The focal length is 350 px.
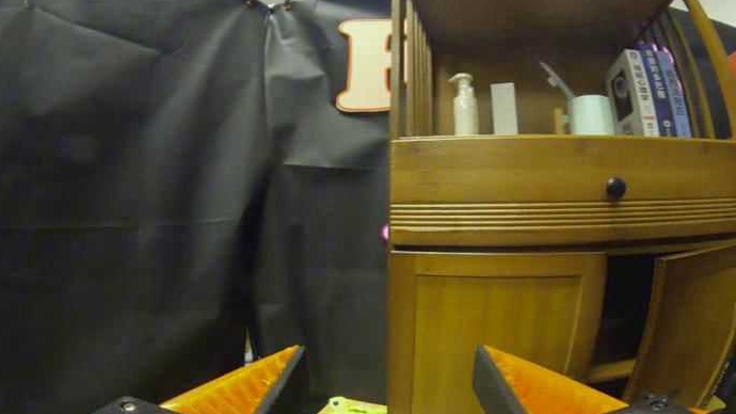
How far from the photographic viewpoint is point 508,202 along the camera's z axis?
14.64 inches

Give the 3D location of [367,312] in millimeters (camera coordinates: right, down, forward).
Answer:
(-5, 309, 846)

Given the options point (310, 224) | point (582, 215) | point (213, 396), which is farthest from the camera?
point (310, 224)

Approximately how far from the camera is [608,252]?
0.334 meters

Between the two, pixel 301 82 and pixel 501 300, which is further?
pixel 301 82

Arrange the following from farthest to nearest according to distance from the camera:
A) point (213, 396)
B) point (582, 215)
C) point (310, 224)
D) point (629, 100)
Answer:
1. point (310, 224)
2. point (629, 100)
3. point (582, 215)
4. point (213, 396)

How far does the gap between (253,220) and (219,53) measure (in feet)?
1.495

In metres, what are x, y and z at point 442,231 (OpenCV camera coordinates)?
(0.088, 0.033, 0.399)

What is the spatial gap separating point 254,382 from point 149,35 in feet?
2.275

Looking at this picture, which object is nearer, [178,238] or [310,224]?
[178,238]

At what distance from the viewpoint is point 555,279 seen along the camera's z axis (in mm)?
355

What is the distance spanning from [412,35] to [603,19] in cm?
45.3

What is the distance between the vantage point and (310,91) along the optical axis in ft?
2.882

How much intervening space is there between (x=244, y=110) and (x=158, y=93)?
24.5 centimetres

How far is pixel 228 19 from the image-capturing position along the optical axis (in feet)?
2.277

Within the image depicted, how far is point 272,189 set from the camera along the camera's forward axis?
2.697 ft

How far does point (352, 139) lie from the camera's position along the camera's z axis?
873 mm

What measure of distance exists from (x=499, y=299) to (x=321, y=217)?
550 millimetres

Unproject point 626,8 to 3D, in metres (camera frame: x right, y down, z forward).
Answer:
(0.540, -0.478, 0.444)

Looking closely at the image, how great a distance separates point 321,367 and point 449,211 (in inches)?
28.05

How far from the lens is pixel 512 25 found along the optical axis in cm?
63.2

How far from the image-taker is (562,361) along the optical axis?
1.177 feet

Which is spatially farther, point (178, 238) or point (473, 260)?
point (178, 238)
